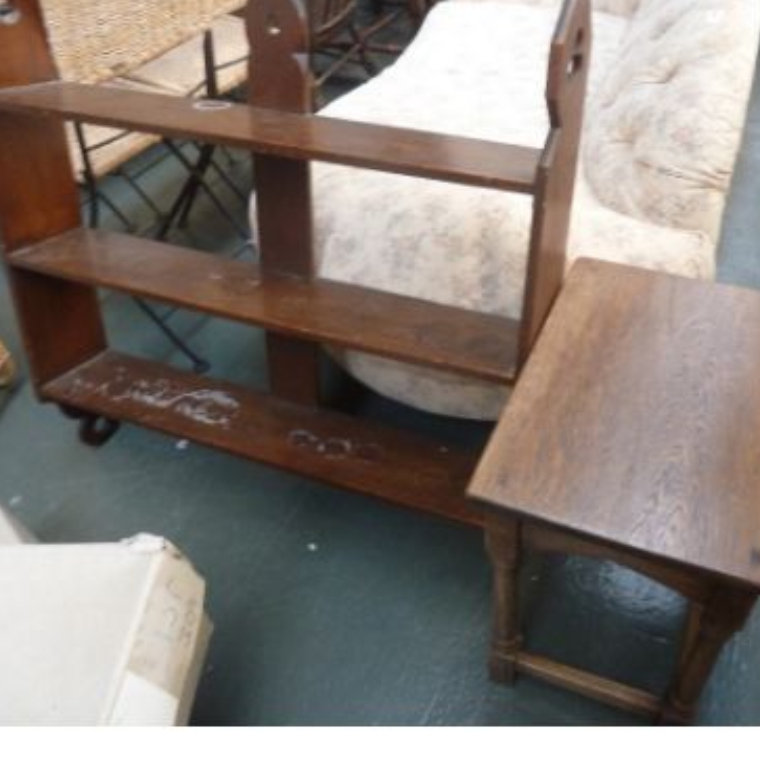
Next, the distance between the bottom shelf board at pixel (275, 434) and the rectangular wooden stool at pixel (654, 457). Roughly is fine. 0.7 m
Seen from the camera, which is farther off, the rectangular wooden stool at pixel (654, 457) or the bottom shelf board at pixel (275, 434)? The bottom shelf board
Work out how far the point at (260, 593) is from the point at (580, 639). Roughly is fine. 0.5 m
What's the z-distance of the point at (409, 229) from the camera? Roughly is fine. 1.8 m
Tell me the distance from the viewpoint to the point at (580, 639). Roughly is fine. 1.7 m
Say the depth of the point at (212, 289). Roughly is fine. 1.8 m
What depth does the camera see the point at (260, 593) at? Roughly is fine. 1.8 m
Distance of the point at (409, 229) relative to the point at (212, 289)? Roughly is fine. 0.3 m
